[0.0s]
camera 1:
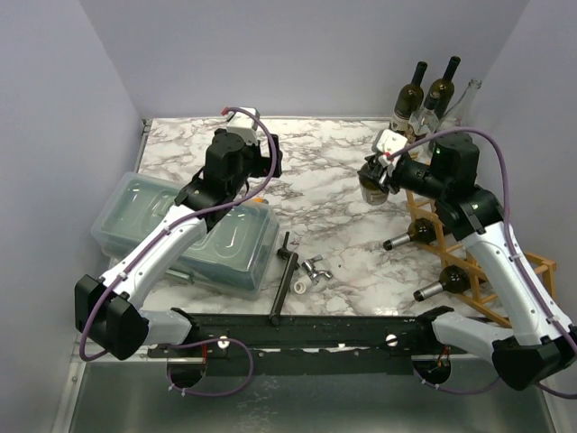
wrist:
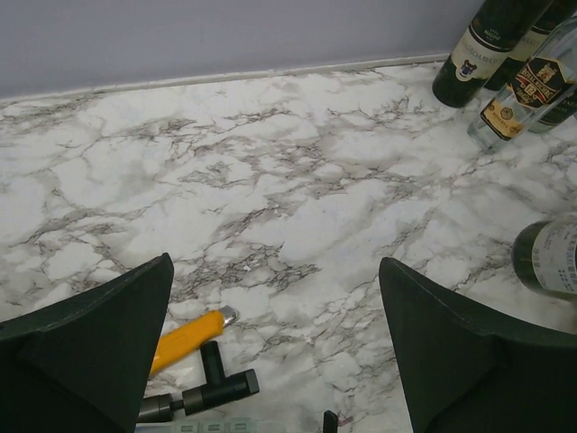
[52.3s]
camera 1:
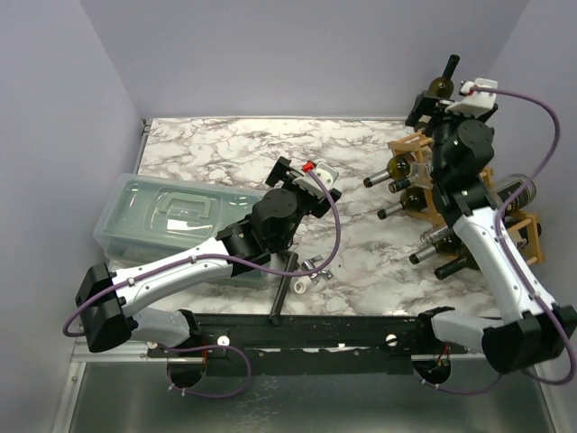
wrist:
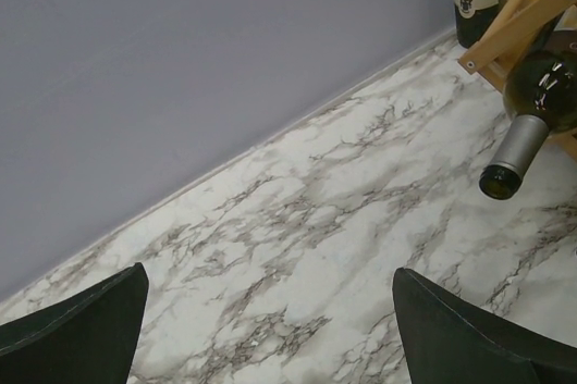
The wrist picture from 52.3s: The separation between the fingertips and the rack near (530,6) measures 0.33 m.
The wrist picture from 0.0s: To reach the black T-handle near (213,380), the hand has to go left.
